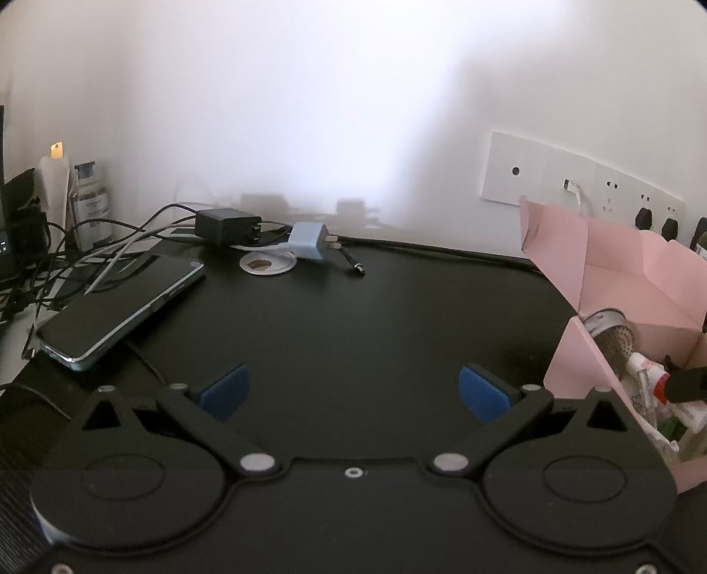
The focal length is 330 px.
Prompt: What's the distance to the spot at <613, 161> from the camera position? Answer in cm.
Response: around 34 cm

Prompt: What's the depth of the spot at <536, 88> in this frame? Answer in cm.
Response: around 31 cm

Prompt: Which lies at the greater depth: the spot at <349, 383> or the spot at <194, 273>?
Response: the spot at <194, 273>

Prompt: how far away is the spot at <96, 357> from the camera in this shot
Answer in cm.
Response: around 16 cm

